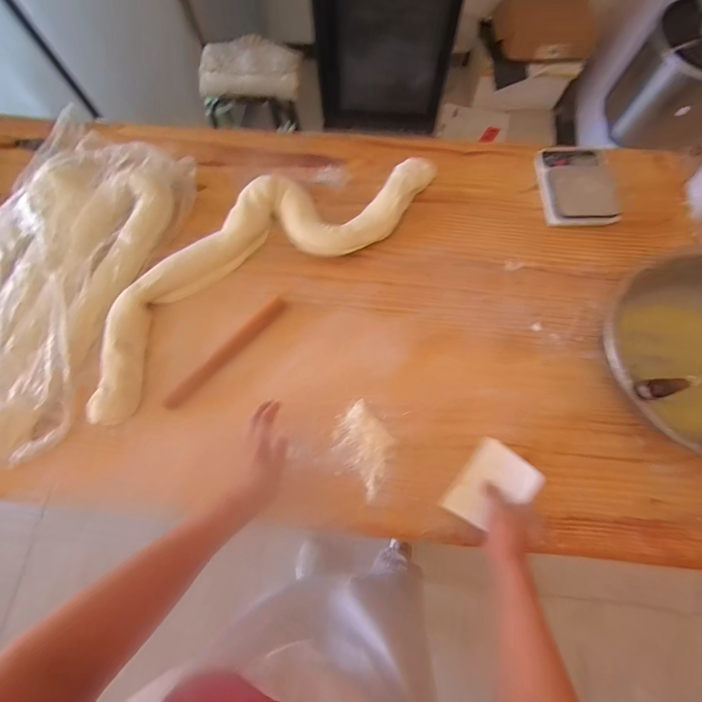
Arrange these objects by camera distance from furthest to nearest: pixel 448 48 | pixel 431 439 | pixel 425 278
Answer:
pixel 448 48 → pixel 425 278 → pixel 431 439

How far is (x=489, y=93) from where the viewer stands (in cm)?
146.3

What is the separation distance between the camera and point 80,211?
674 millimetres

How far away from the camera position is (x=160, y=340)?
61.0 centimetres

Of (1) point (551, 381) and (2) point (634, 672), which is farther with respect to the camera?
(2) point (634, 672)

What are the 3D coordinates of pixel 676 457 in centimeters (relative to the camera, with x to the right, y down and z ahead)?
(51.6, 16.9, 53.3)

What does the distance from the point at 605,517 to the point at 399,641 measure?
15.11 inches

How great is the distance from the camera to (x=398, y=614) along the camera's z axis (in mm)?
589

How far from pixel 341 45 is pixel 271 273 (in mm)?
1026

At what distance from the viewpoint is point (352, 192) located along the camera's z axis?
678mm

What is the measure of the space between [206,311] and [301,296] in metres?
0.18

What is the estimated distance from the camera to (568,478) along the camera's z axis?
0.55 meters

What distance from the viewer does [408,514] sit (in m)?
0.52

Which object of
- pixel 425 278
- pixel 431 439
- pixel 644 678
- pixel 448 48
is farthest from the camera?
pixel 448 48

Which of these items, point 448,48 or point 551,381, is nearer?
point 551,381

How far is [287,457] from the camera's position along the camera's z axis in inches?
21.11

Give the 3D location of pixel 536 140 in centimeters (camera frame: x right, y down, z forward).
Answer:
(85.9, -97.1, 155.4)

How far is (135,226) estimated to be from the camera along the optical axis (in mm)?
650

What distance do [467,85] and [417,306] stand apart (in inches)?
63.08

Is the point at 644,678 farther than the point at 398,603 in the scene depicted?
Yes

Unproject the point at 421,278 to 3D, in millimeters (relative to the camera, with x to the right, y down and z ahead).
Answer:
(137, -139, 647)

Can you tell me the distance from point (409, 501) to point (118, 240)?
0.71m

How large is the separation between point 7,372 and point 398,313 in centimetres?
70.9
